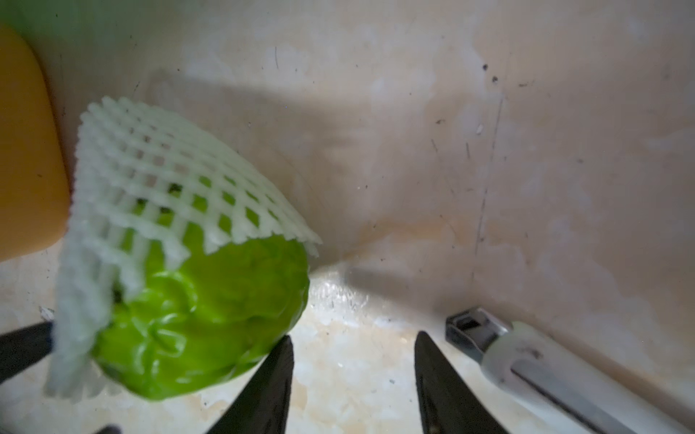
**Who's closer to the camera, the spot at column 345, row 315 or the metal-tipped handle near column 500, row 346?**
metal-tipped handle near column 500, row 346

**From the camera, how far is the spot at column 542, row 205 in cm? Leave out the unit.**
9.4

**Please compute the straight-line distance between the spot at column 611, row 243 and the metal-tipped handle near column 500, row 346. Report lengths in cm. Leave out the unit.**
5.4

